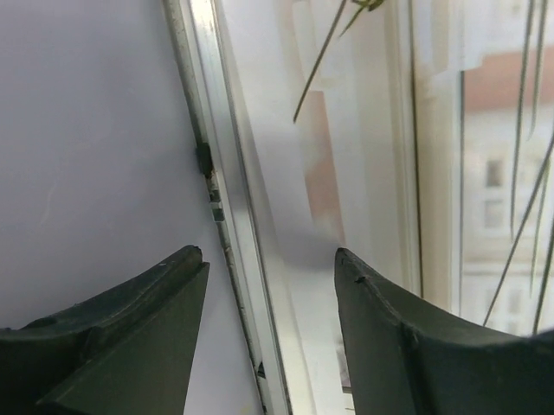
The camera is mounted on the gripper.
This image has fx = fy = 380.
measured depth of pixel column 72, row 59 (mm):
113
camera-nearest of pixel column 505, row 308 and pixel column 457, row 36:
pixel column 457, row 36
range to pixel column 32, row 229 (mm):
102
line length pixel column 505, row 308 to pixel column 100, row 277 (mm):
150
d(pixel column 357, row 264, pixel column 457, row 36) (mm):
74
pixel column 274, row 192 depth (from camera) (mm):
148
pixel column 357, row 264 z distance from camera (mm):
120
